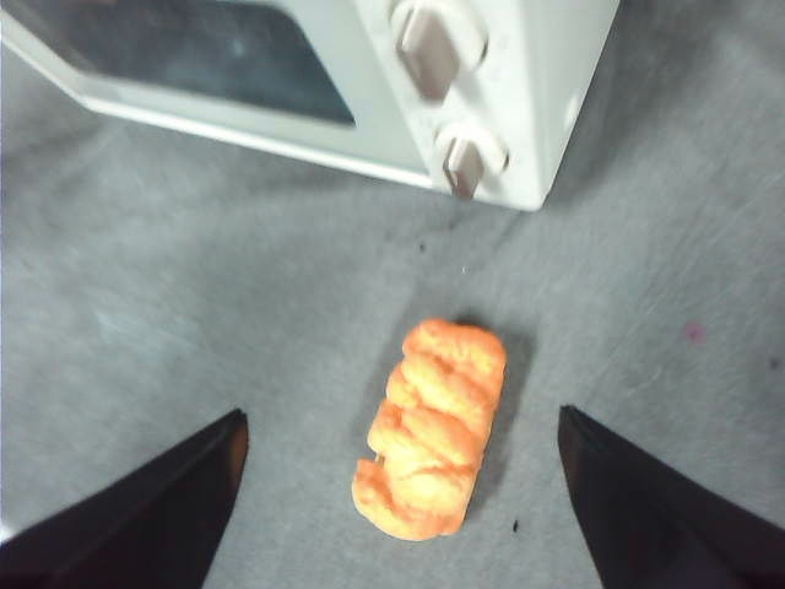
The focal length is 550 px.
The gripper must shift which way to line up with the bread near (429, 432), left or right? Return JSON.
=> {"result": "right"}
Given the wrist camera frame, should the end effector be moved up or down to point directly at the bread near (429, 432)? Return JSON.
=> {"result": "down"}
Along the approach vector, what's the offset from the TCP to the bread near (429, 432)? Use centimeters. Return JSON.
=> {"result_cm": 11.8}
